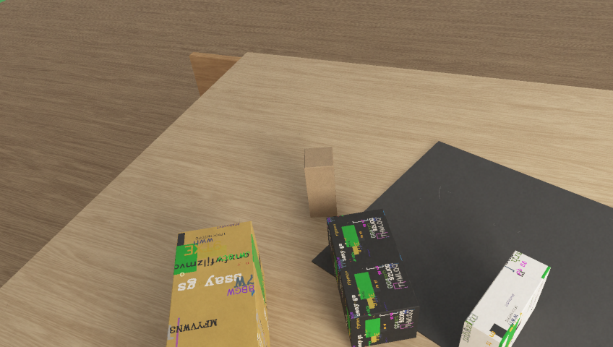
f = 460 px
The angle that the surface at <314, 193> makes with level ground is 90 deg.
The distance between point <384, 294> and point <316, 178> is 16.3 centimeters.
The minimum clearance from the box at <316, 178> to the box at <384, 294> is 5.1 centimeters.
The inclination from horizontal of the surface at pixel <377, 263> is 0 deg.
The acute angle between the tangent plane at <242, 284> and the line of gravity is 90 deg.
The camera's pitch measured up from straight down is 50 deg.
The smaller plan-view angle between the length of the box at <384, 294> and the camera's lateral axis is 82 deg.
